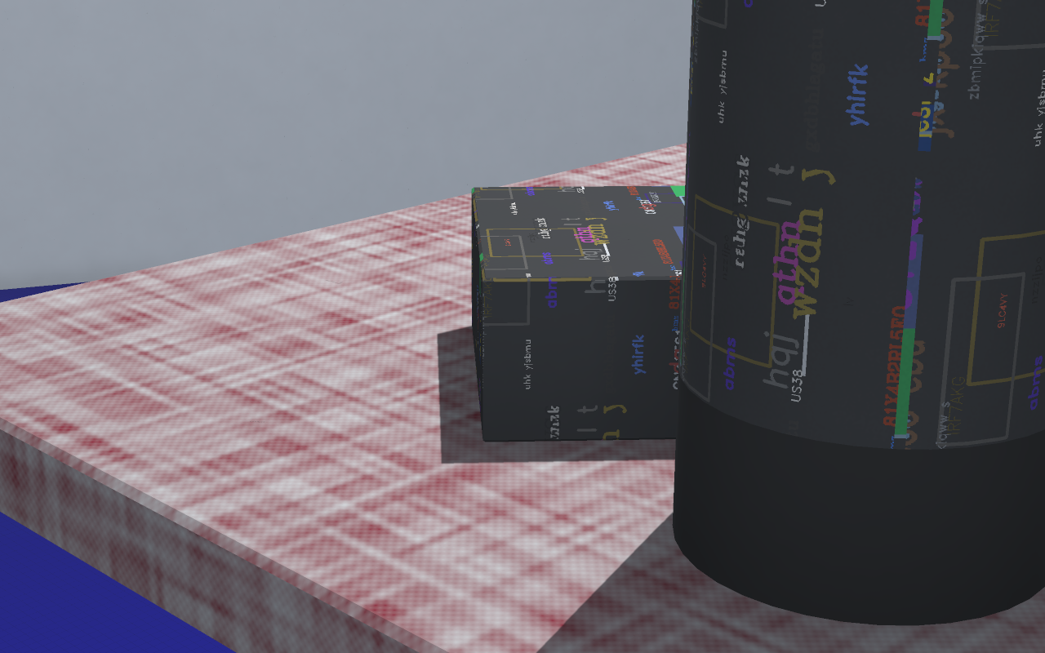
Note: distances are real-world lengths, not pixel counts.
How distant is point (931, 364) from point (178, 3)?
2.437m

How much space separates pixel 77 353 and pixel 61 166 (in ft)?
7.331

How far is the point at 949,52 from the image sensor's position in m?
0.320

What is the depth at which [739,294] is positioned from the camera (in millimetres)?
353

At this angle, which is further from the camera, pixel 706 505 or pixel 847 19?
pixel 706 505

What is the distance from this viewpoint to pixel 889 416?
13.52 inches

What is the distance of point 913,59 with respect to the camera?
321 millimetres

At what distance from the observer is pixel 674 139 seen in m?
3.004

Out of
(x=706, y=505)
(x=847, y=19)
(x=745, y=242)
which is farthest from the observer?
(x=706, y=505)

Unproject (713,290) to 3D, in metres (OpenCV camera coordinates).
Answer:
(0.040, -0.008, 0.360)

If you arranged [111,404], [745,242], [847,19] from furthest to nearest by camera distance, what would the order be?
[111,404] > [745,242] > [847,19]

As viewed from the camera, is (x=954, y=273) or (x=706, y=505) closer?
(x=954, y=273)

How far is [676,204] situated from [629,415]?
8.6cm

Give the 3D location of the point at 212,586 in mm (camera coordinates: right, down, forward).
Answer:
(-73, 61, 402)

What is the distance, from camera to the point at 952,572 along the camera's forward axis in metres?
0.355

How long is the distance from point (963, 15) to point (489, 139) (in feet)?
8.482

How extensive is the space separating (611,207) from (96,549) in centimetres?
17.7

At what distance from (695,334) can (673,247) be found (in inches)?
3.85

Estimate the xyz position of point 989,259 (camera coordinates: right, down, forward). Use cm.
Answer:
(9.1, -1.3, 33.4)

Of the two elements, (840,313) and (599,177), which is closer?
(840,313)

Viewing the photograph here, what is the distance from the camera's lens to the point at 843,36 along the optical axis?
323 mm

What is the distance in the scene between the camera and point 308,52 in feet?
8.973

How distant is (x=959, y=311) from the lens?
1.104 ft
